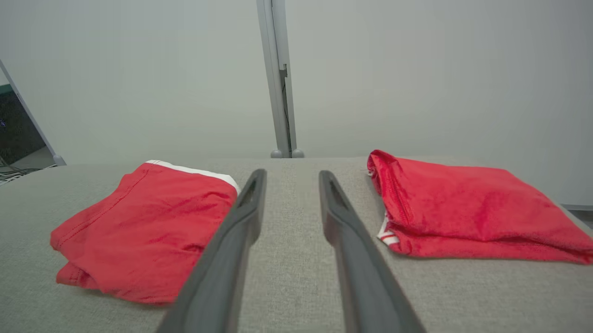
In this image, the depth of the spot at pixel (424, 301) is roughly 18.7 centimeters.
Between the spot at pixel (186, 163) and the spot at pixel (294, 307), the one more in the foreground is the spot at pixel (294, 307).
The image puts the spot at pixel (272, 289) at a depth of 20.5 centimeters.
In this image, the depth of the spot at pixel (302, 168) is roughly 40.1 centimeters.
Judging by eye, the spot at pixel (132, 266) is 19.5 centimeters from the camera.
